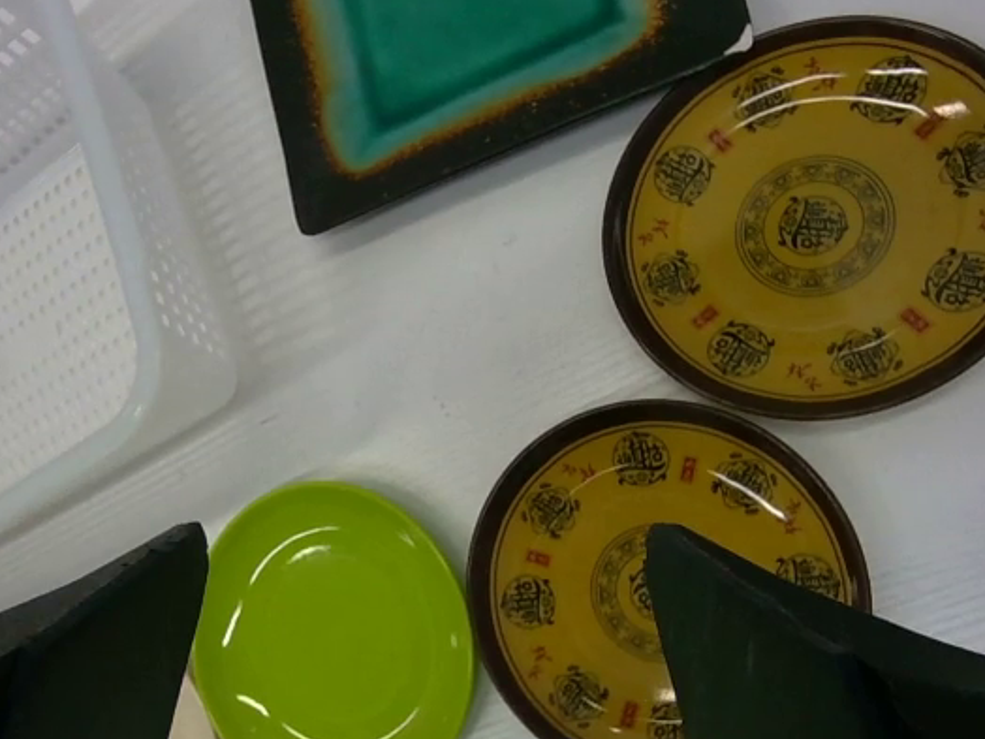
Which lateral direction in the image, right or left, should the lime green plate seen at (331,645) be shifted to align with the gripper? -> right
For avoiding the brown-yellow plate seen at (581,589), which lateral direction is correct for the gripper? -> left
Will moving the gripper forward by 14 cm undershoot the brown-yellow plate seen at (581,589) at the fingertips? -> No
